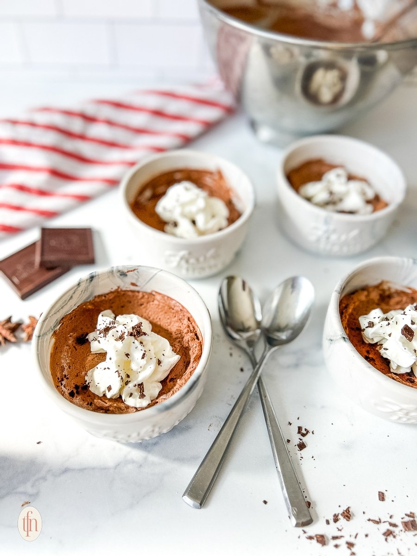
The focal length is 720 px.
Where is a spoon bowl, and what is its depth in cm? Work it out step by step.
Position in the image: (239, 312)
Edges: (230, 276), (249, 352)
Size in the image = sqrt((249 - 230)^2 + (352 - 276)^2) = 78 px
Real size: about 4.5 cm
Distance from the camera = focal length * real size / size in the image = 720 * 4.5 / 78 = 41.5 cm
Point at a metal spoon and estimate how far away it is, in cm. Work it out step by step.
Position in the image: (247, 338)
Edges: (230, 276), (303, 525)
Size in the image = sqrt((303 - 230)^2 + (525 - 276)^2) = 259 px
Real size: about 14.8 cm
Distance from the camera = focal length * real size / size in the image = 720 * 14.8 / 259 = 41.1 cm
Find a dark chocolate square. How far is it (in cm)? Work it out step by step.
Position in the image: (65, 247)
Edges: (36, 250), (93, 244)
Size in the image = sqrt((93 - 36)^2 + (250 - 244)^2) = 57 px
Real size: about 3.5 cm
Distance from the camera = focal length * real size / size in the image = 720 * 3.5 / 57 = 44.2 cm
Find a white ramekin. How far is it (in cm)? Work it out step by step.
Position in the image: (154, 413)
Edges: (117, 266), (134, 441)
Size in the image = sqrt((134 - 117)^2 + (441 - 266)^2) = 176 px
Real size: about 8.8 cm
Distance from the camera = focal length * real size / size in the image = 720 * 8.8 / 176 = 36.0 cm
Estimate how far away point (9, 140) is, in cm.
48.4
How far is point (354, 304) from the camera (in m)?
0.40
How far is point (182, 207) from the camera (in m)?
0.44
